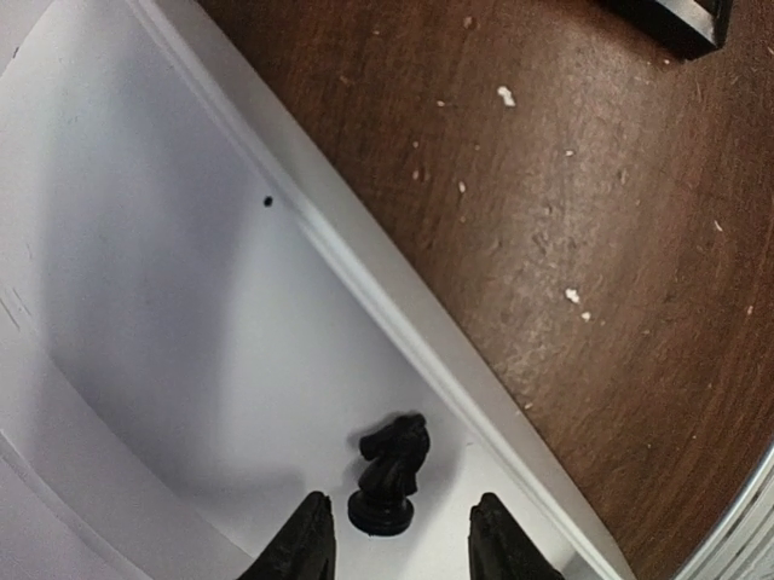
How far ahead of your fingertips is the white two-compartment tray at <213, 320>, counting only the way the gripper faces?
18 millimeters.
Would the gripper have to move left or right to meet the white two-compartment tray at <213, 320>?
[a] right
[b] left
b
